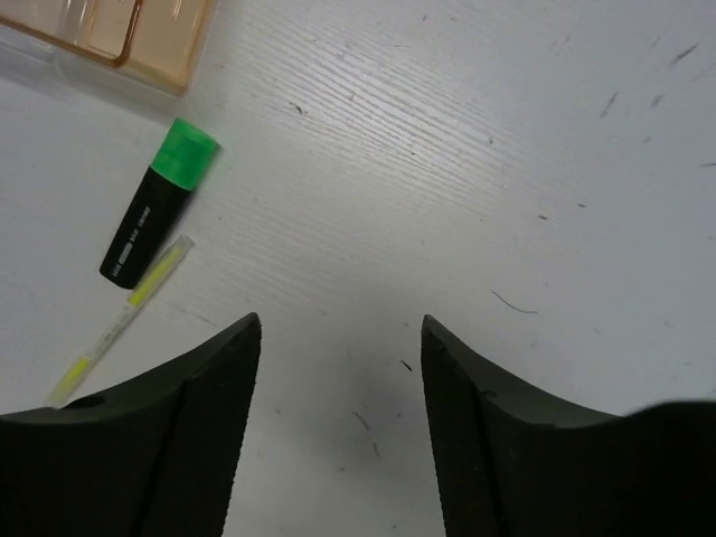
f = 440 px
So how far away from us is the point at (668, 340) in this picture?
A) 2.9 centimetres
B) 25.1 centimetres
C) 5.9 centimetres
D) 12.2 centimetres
B
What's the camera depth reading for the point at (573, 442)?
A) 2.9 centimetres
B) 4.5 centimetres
B
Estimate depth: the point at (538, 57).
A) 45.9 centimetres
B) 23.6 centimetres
B
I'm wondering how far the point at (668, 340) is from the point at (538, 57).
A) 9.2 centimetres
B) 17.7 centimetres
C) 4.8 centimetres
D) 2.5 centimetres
B
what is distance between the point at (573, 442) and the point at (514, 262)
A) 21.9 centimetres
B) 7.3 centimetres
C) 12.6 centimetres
A
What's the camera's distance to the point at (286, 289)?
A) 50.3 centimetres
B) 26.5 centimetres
B
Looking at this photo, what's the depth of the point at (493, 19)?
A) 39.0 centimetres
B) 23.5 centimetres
B
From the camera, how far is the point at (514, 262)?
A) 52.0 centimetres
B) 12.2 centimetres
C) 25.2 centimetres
C
